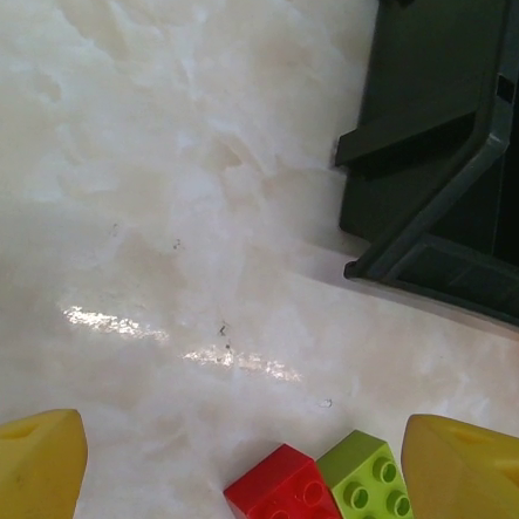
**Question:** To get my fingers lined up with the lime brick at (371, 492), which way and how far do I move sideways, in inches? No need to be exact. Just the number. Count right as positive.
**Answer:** 2

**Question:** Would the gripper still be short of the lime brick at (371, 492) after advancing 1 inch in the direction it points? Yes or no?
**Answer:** yes

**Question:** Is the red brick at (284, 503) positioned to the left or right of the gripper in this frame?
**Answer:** right

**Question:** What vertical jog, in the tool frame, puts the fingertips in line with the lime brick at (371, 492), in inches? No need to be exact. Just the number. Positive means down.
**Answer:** 3

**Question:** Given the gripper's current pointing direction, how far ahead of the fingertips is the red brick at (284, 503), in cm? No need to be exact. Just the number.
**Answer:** 4

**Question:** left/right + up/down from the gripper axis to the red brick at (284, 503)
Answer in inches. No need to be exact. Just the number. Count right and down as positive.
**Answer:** 1, 3

